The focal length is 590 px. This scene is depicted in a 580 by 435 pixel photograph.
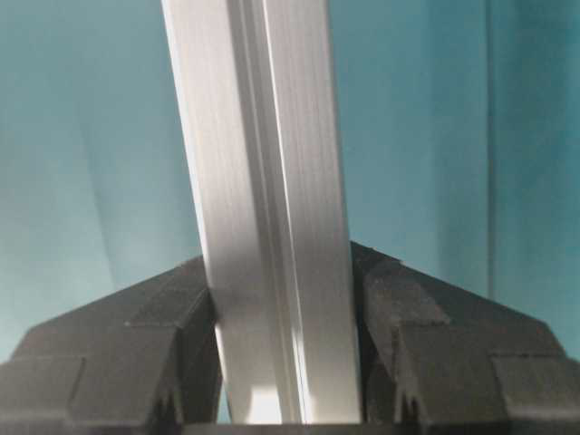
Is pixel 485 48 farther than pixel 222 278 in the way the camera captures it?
Yes

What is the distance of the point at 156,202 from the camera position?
1.605ft

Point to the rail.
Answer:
[267,217]

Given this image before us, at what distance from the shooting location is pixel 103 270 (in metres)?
0.503

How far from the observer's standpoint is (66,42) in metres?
0.445

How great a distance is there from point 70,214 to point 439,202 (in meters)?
0.306

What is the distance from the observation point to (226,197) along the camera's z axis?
112 mm

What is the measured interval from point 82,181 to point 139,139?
0.194 feet

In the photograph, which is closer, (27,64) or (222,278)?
(222,278)

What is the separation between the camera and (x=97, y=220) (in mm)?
491

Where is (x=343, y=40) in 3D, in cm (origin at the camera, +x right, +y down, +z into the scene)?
(4.4, -14.3, 45.5)

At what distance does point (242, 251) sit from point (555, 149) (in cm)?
42.2

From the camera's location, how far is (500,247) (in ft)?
1.633

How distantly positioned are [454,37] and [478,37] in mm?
18

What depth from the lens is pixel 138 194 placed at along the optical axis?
487mm

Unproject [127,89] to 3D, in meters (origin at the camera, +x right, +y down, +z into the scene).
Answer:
(-0.124, -0.107, 0.461)

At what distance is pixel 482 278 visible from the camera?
0.507 meters
